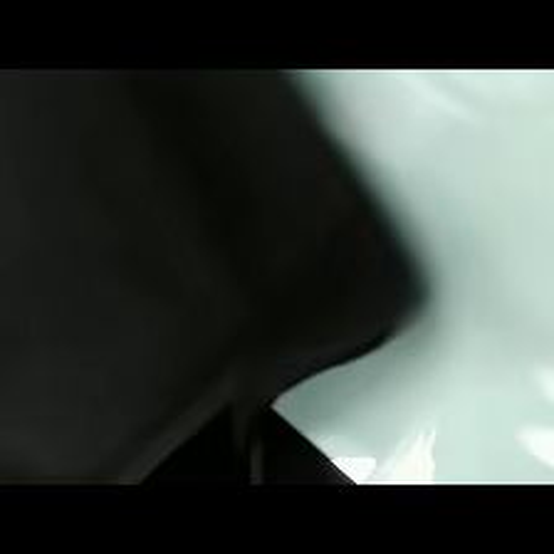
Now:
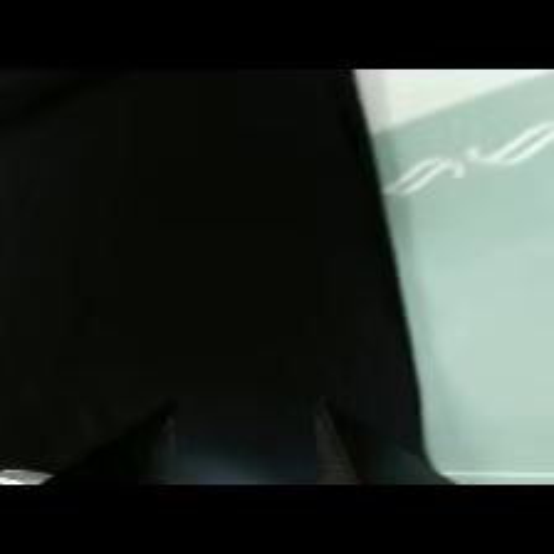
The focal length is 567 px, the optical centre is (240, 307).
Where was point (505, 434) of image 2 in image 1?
[458, 462]
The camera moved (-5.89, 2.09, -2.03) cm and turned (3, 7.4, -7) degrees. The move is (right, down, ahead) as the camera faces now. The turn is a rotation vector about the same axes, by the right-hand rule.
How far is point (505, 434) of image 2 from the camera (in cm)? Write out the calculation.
In image 1: (458, 462)
Lens distortion: small
With the camera's turn undone = (458, 462) rotated by (-3, -7.4, 7) degrees = (359, 508)
Disparity in x = 359 - 505 = -146 px
Pixels from centre = 359 - 240 = 119 px
Depth = (focal length * move right - pixels from centre * move ahead) / disparity = (567 * (-5.89) - 119 * (-2.03)) / (-146) = (-3339.63 - (-241.57)) / (-146) = -3098.06 / (-146) = 21.2 cm
